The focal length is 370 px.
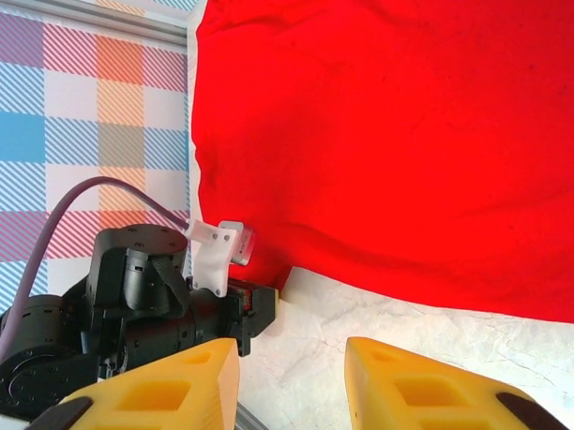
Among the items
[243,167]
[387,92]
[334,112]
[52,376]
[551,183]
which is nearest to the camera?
[551,183]

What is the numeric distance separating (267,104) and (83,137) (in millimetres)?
433

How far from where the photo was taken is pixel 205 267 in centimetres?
37.2

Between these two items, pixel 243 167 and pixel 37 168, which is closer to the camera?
pixel 243 167

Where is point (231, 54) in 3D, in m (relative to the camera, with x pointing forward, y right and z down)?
(0.542, -0.082, -0.236)

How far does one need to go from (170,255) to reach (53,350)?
102 millimetres

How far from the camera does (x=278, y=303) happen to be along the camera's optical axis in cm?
45.5

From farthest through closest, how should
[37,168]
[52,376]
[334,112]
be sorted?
[37,168], [334,112], [52,376]

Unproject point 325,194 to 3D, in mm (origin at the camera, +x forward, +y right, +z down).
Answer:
(371, 39, -21)

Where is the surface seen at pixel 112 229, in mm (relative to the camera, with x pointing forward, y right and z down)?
(295, -141, 12)

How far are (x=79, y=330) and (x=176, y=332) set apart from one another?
0.077 meters

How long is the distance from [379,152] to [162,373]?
273mm

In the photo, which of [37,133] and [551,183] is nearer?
[551,183]

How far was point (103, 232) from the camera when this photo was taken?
0.952 ft

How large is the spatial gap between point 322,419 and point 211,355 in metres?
0.365

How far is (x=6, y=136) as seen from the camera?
2.064ft

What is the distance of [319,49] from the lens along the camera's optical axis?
0.376 m

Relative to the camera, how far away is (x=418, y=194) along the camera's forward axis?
278 millimetres

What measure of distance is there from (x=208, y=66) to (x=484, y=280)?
52.9cm

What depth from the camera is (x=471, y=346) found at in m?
0.250

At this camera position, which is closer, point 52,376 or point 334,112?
point 52,376

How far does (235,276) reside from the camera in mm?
506

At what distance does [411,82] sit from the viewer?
281 mm
